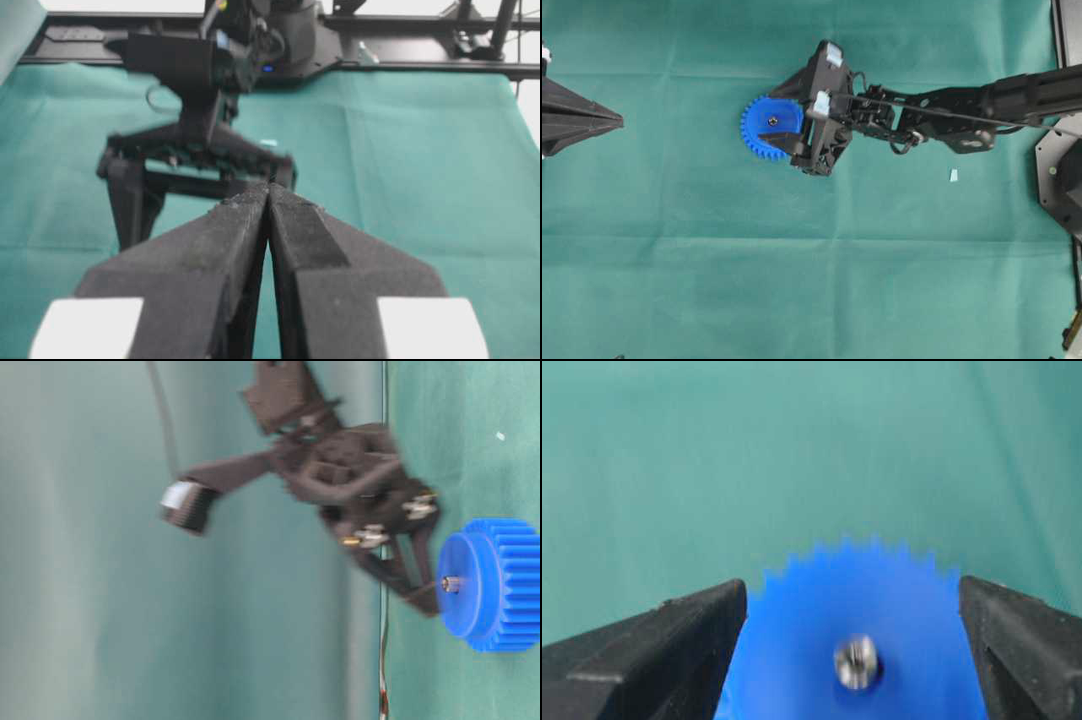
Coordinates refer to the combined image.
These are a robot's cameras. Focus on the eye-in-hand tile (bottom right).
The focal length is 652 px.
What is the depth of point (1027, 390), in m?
0.252
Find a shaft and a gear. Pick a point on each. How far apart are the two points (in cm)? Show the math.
Shaft: at (855, 661), depth ≈ 16.3 cm
Gear: at (794, 712), depth ≈ 16.2 cm
Offset across the image ≈ 2.0 cm
Depth offset = 16.3 - 16.2 = 0.1 cm
Total distance = √(offset across the image² + depth offset²) = √(2.0² + 0.1²) = 2.0 cm
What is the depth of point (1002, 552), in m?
0.229
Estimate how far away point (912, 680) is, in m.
0.163
